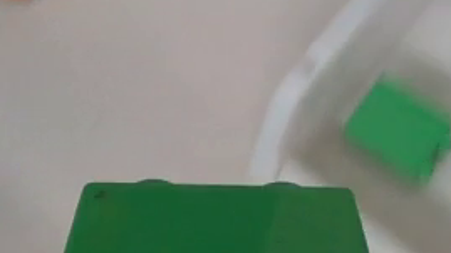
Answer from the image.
if the fingers only open to 9 cm, is the green lego near x=406, y=133 narrow enough for them? Answer in JSON.
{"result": true}

which way should the green lego near x=406, y=133 move sideways to be horizontally centered in the image? one word please. Answer in JSON.
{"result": "left"}

